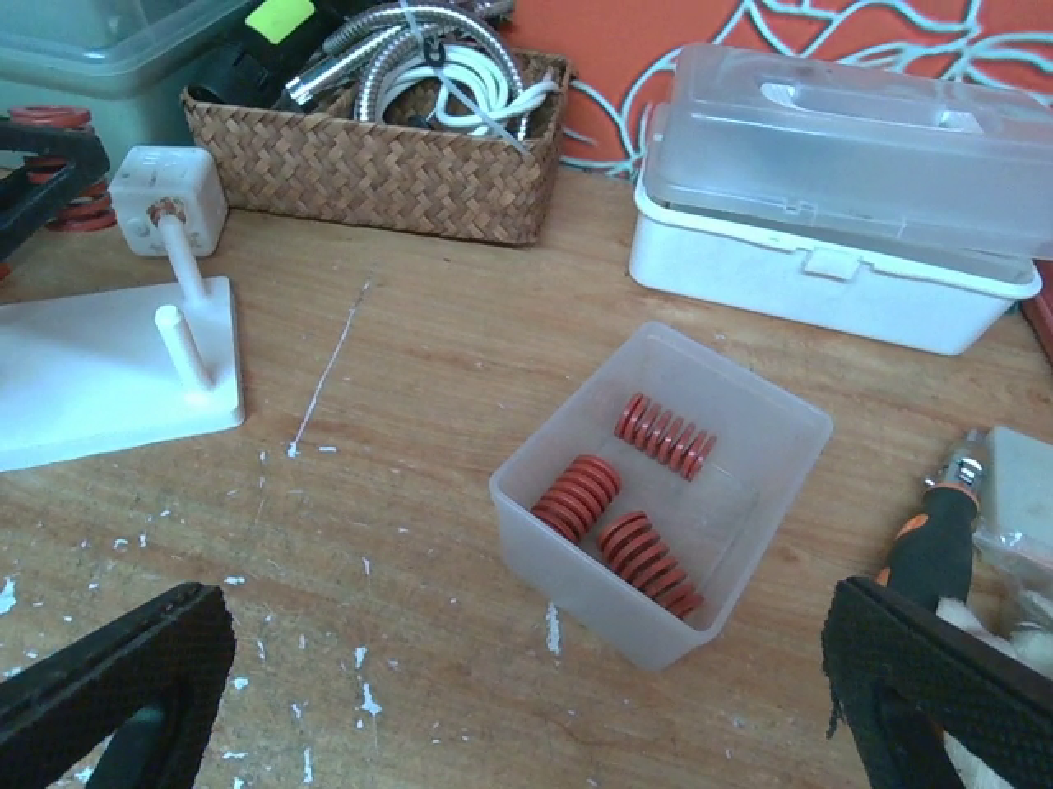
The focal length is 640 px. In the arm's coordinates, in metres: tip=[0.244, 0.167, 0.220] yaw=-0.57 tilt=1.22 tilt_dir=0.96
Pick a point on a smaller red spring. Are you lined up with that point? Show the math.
Smaller red spring: pixel (645, 426)
Where the gripper would land if lowered vertically: below the image
Offset right in the image ≈ 0.082 m
Offset up in the image ≈ 0.188 m
Image right, in the arm's axes = (cos(yaw), sin(yaw)) = (cos(-0.57), sin(-0.57)) = (0.842, -0.540)
Image up, in the arm's axes = (-sin(yaw), cos(yaw)) = (0.540, 0.842)
Move = offset right × image right + offset up × image up = 0.082 × (0.842, -0.540) + 0.188 × (0.540, 0.842) = (0.171, 0.114) m
Goal = tip + move = (0.244, 0.167) + (0.171, 0.114) = (0.415, 0.281) m
Length of the move = √(0.171² + 0.114²) = 0.206 m
Lined up (within 0.02 m)? 0.206 ≥ 0.02, so no
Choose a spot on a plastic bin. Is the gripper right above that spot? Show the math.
Plastic bin: pixel (718, 518)
Where the gripper would land if lowered vertically: below the image
Offset right in the image ≈ 0.124 m
Offset up in the image ≈ 0.149 m
Image right, in the arm's axes = (cos(yaw), sin(yaw)) = (cos(-0.57), sin(-0.57)) = (0.842, -0.540)
Image up, in the arm's axes = (-sin(yaw), cos(yaw)) = (0.540, 0.842)
Move = offset right × image right + offset up × image up = 0.124 × (0.842, -0.540) + 0.149 × (0.540, 0.842) = (0.185, 0.058) m
Goal = tip + move = (0.244, 0.167) + (0.185, 0.058) = (0.429, 0.225) m
Length of the move = √(0.185² + 0.058²) = 0.194 m
Lined up (within 0.02 m)? 0.194 ≥ 0.02, so no
